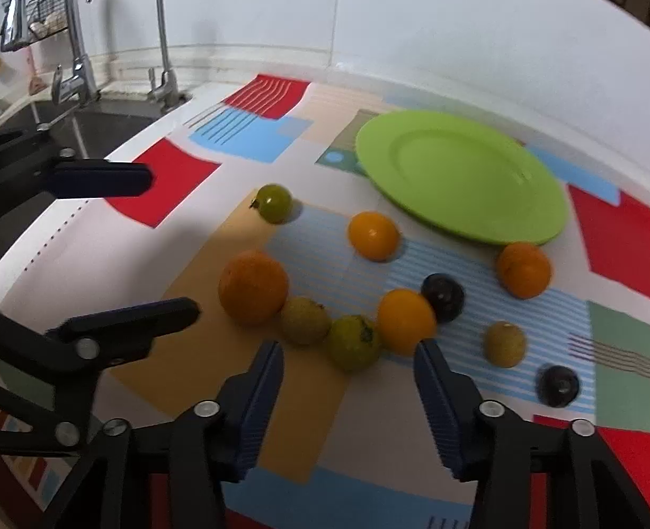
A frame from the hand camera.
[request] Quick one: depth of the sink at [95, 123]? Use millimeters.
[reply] 462 millimeters
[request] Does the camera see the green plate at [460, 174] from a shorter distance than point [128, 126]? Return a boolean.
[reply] true
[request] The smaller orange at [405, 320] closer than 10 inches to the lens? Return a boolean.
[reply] true
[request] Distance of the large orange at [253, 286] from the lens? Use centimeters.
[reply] 16.3 centimeters
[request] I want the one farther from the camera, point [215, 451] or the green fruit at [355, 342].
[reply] the green fruit at [355, 342]
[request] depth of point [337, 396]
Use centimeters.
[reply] 16.1 centimeters
